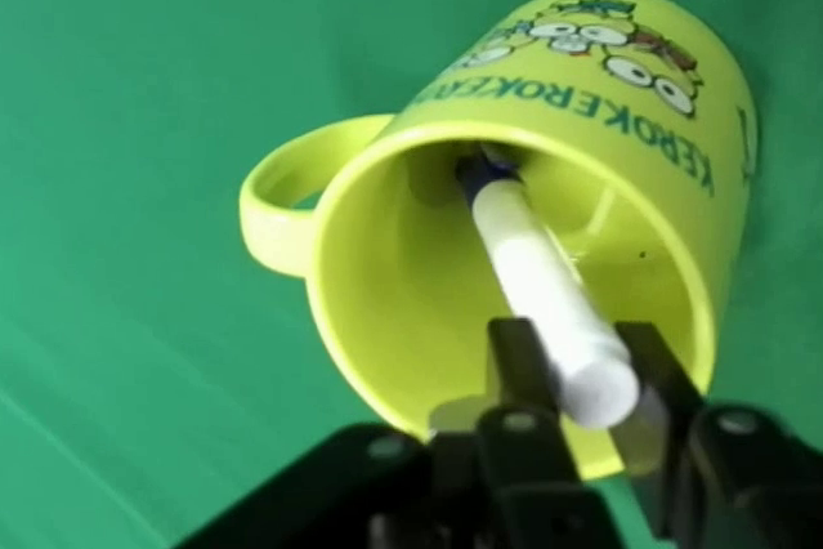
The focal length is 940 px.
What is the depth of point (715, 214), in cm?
18.7
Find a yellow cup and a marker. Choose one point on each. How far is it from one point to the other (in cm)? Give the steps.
Yellow cup: at (612, 97), depth ~ 18.6 cm
Marker: at (542, 281), depth ~ 17.7 cm
Offset in the image plane ~ 3.9 cm
Depth offset = 18.6 - 17.7 = 0.9 cm
Straight-line distance = sqrt(offset in the image plane**2 + depth offset**2) = sqrt(3.9**2 + 0.9**2) = 4.0 cm
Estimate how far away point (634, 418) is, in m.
0.158
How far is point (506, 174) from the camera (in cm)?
23.6
